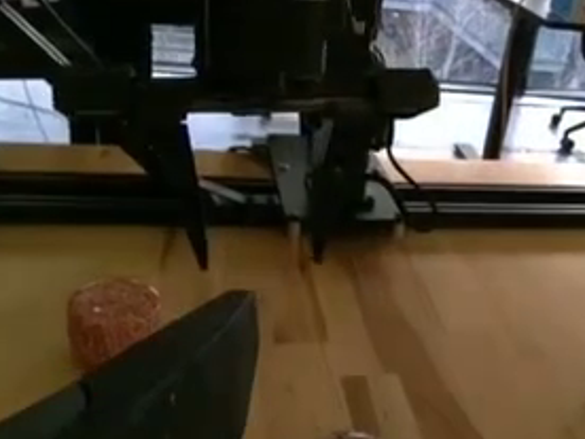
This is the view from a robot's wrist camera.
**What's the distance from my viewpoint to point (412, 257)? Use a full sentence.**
The depth of point (412, 257) is 664 mm.

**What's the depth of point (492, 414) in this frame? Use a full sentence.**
The camera sees point (492, 414) at a depth of 481 mm.

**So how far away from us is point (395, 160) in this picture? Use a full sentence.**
Measured from the camera, point (395, 160) is 854 mm away.

